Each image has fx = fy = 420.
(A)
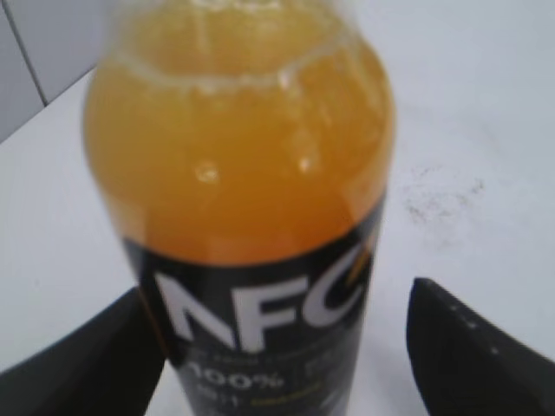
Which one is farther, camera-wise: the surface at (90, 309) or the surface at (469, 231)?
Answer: surface at (469, 231)
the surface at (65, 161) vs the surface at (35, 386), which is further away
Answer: surface at (65, 161)
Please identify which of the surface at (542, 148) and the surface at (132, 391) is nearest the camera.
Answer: surface at (132, 391)
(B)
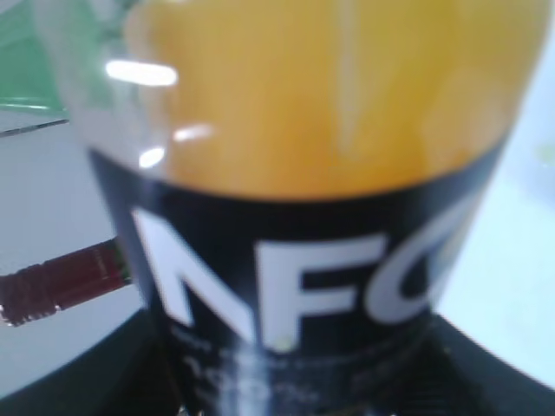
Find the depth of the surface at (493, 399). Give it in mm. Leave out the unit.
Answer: 65
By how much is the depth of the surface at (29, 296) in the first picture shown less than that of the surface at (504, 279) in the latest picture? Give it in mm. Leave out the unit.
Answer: 33
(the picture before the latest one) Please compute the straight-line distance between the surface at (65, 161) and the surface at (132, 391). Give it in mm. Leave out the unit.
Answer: 202
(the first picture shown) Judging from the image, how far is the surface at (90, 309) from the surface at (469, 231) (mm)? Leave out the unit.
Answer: 187
